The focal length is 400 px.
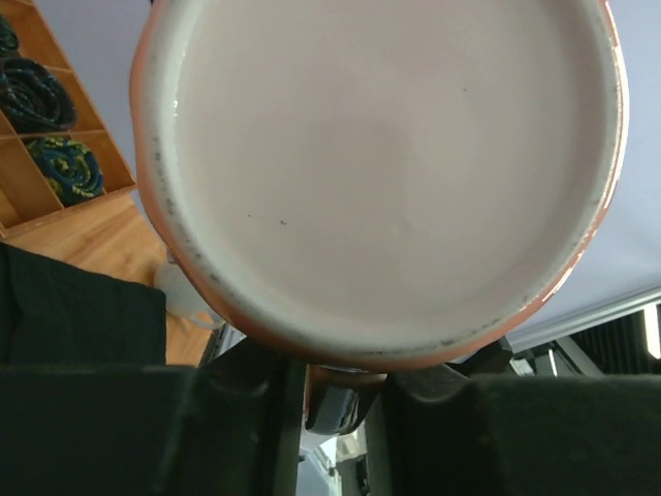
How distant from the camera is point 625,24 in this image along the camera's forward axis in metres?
0.63

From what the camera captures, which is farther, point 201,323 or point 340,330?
point 201,323

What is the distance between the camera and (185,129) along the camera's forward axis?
67 millimetres

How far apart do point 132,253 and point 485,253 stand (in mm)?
630

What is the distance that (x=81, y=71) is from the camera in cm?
63.1

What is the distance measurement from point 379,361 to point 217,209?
1.48 inches

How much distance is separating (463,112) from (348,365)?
0.162 ft

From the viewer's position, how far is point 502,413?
0.03 meters

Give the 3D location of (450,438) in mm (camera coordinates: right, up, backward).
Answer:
(11, -17, -37)

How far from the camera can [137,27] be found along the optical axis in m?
0.61

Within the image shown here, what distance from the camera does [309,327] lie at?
0.223 ft

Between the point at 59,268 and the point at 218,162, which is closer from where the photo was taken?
the point at 218,162

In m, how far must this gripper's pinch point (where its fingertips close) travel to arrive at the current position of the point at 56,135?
0.47

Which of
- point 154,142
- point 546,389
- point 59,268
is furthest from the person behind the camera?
point 59,268

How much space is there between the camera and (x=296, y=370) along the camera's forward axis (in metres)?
0.09

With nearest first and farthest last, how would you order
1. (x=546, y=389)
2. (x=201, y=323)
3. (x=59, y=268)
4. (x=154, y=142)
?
(x=546, y=389), (x=154, y=142), (x=59, y=268), (x=201, y=323)

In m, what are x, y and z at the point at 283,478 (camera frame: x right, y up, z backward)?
(-0.010, -0.044, -0.077)

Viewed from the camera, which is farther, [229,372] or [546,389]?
[229,372]

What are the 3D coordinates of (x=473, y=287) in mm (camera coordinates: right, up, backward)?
(24, -6, -70)

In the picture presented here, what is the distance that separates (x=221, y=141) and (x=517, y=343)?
36.22 inches

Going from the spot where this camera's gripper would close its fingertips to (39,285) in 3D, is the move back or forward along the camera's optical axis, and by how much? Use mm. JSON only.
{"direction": "forward", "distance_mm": 232}

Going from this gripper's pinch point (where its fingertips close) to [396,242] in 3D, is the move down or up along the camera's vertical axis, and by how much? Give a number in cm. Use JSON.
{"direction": "up", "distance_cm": 2.0}

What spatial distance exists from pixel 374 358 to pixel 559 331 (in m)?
0.93

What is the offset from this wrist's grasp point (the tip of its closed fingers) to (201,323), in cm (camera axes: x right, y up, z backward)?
(-23.6, -10.8, -55.5)

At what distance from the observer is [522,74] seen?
73mm

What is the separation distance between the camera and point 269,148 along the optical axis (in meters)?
0.07

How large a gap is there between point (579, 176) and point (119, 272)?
598 millimetres
